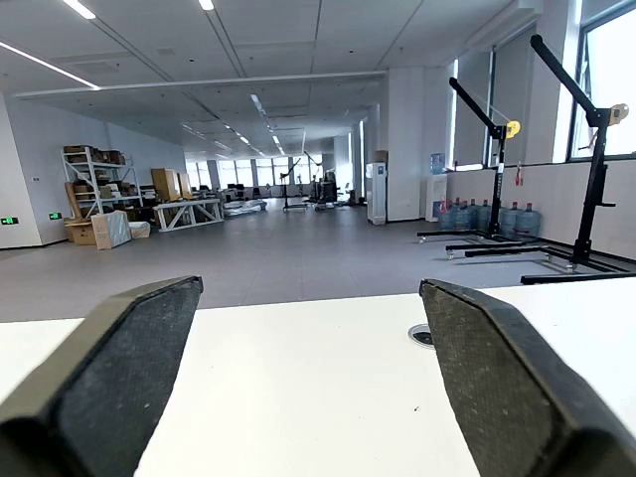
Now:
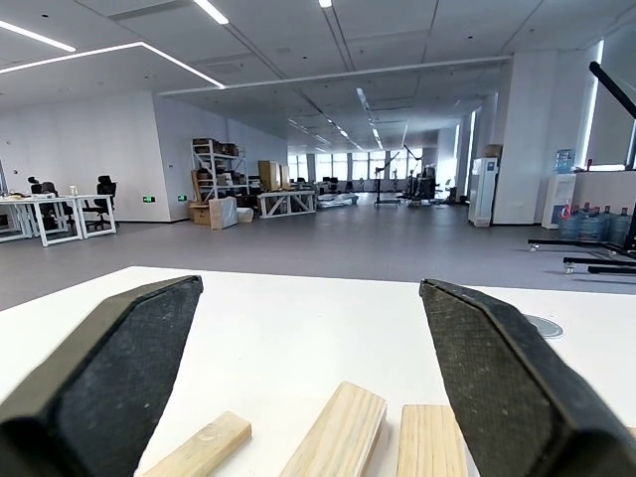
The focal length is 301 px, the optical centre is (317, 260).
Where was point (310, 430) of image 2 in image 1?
out of view
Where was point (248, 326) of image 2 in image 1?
hidden
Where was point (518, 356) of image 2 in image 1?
on the gripper
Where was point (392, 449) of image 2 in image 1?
out of view
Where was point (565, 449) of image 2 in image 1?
on the gripper
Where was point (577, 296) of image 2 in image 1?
hidden
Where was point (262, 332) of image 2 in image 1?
hidden
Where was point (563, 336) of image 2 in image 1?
hidden
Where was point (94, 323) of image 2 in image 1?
on the gripper
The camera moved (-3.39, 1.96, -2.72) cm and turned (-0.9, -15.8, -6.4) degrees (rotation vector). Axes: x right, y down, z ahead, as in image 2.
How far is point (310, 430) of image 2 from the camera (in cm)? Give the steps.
Match in image 1: out of view, so can't triangulate
Depth by eye ~ 20.8 cm
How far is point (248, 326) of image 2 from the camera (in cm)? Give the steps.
Match in image 1: hidden, so can't triangulate
Depth by eye ~ 36.3 cm
